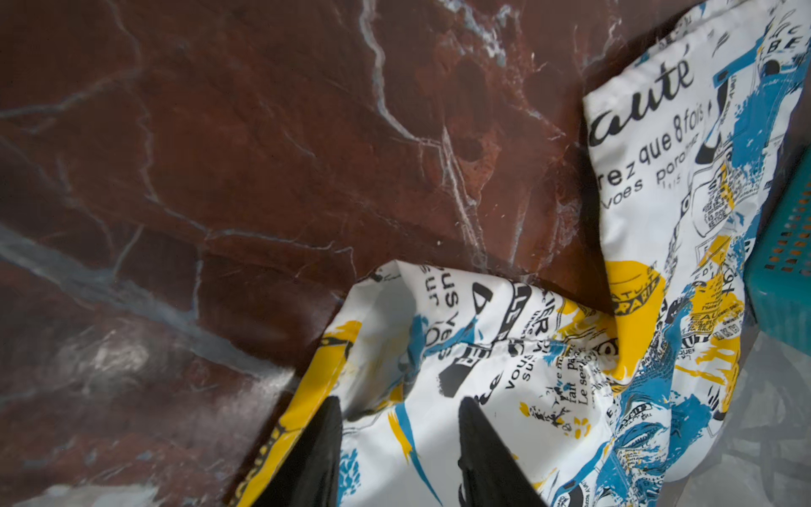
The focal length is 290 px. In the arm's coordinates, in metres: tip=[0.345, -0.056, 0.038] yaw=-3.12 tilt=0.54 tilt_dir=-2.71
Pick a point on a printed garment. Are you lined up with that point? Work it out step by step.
Printed garment: pixel (604, 395)
Spot straight below the gripper: (371, 372)
Gap right in the picture ≈ 0.145 m
Gap up in the picture ≈ -0.054 m
Picture right, in the arm's axes = (cos(yaw), sin(yaw)) = (cos(-3.12), sin(-3.12)) = (-1.000, -0.022)
Picture up, in the arm's axes = (-sin(yaw), cos(yaw)) = (0.022, -1.000)
Move = gap right × picture right + gap up × picture up = 0.145 × (-1.000, -0.022) + (-0.054) × (0.022, -1.000) = (-0.146, 0.051) m
Target = tip + move = (0.345, -0.056) + (-0.146, 0.051) = (0.199, -0.005) m
Length of the move = √((-0.146)² + 0.051²) = 0.155 m
Lined up (within 0.02 m)? 0.155 ≥ 0.02, so no
